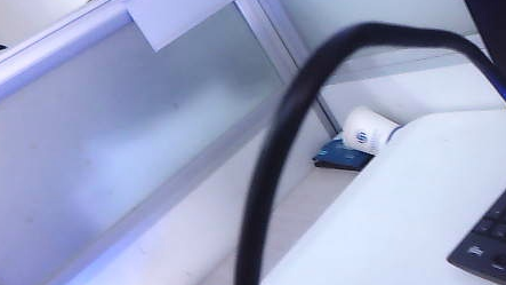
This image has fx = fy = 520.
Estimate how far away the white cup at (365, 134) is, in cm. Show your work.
True span ≈ 6.6 cm
Edge pixels: (358, 149), (377, 113)
Apparent span = √((377 - 358)² + (149 - 113)²) = 41 px
Depth = focal length × true span / apparent span = 520 × 6.6 / 41 = 83.7 cm
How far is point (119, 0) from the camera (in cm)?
76.9
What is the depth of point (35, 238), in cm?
71.5
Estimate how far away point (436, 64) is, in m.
0.723
